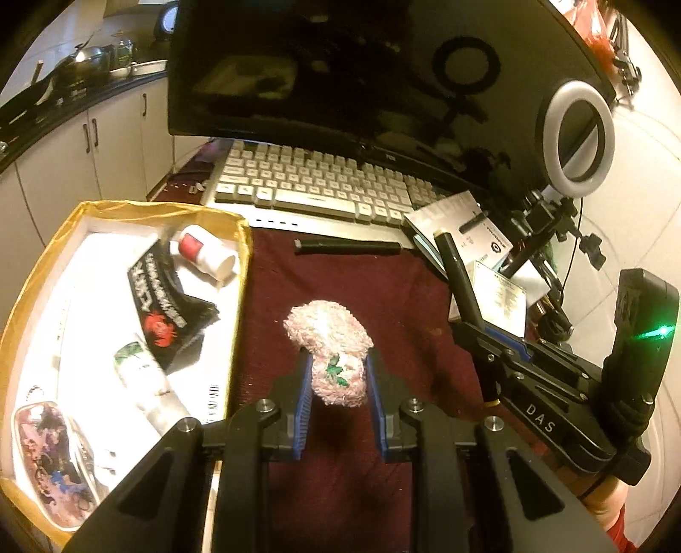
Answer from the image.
Between the maroon cloth at 383,298 and the white tube at 147,383, the nearer to the camera turns out to be the white tube.
In the real scene, the white tube at 147,383 and the red label at 190,246 are separated by 0.127 meters, point to point.
In camera coordinates, the marker at 453,264 has a depth of 0.186 meters.
